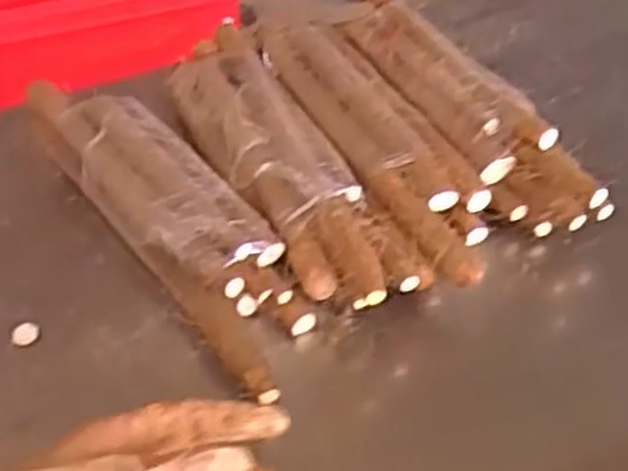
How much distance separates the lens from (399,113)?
29.70 inches

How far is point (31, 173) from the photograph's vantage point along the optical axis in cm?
77.8

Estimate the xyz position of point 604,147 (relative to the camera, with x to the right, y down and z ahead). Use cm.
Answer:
(29.0, -8.8, 83.8)

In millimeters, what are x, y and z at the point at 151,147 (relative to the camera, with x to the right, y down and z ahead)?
(-138, -75, 703)

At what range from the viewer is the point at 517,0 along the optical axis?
106.4 cm

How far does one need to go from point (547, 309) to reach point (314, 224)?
231 millimetres

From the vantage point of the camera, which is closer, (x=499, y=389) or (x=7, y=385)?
(x=7, y=385)

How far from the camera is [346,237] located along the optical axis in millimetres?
634

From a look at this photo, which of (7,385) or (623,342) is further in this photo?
(623,342)

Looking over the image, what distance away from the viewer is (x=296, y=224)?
657 millimetres

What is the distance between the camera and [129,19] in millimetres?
1795

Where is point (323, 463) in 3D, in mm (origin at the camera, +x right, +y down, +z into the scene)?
(8, 192, 690)

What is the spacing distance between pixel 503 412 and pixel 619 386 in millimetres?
101

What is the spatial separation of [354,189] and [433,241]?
0.08 meters

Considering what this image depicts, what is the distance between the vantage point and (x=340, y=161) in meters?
0.70

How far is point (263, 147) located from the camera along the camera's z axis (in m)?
0.71

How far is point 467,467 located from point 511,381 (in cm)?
8.3

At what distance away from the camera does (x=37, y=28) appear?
1755 mm

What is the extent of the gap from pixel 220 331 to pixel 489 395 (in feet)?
0.82

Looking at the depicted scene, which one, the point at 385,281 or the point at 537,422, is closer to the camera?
the point at 385,281

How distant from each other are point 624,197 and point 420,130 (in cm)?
21.9
